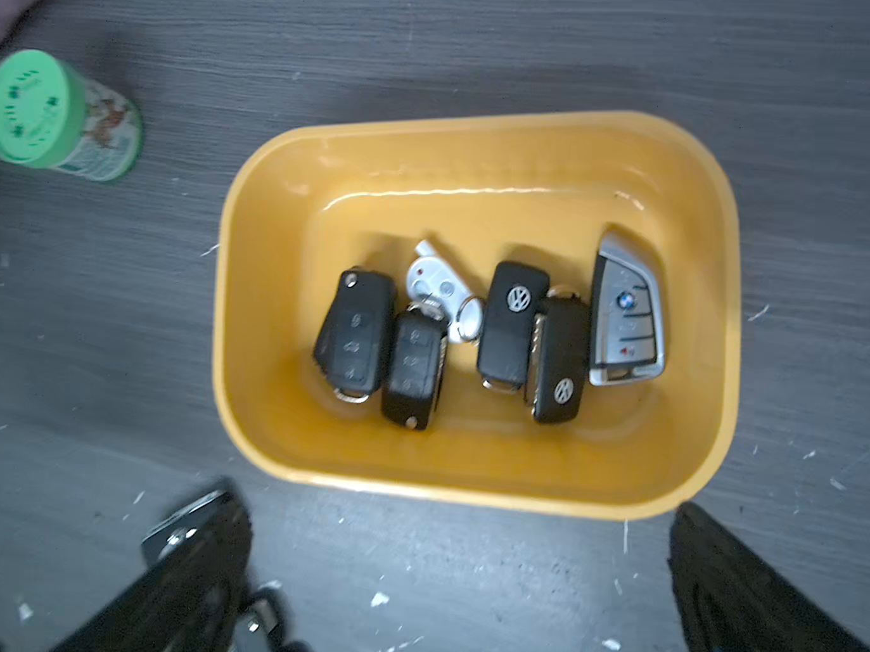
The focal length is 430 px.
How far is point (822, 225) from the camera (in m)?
0.226
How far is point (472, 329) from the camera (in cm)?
24.4
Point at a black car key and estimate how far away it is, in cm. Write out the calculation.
Location: (421, 338)
Endpoints: (404, 426), (428, 301)
Apparent size = sqrt((428 - 404)^2 + (426 - 301)^2) = 127 px
Physical size: about 7.0 cm
Distance = focal length * physical size / apparent size = 430 * 7.0 / 127 = 23.7 cm
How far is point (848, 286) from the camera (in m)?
0.223
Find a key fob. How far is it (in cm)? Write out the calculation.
Location: (521, 282)
Endpoints: (495, 389), (524, 264)
Apparent size = sqrt((524 - 495)^2 + (389 - 264)^2) = 128 px
Physical size: about 6.9 cm
Distance = focal length * physical size / apparent size = 430 * 6.9 / 128 = 23.2 cm
